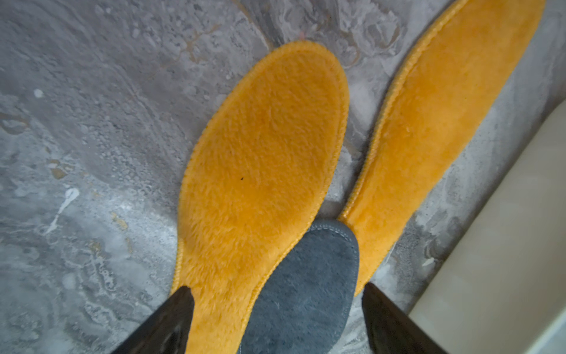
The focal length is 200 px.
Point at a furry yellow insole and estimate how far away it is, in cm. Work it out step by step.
Position in the image: (264, 159)
Edges: (188, 163), (307, 228)
Size in the image = sqrt((307 - 188)^2 + (228 - 163)^2) = 136 px
Actual size: about 7.8 cm
Depth = focal length * actual size / size in the image = 200 * 7.8 / 136 = 11.5 cm
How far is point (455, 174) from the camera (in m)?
0.158
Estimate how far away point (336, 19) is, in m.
0.103
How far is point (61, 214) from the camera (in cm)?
10.0
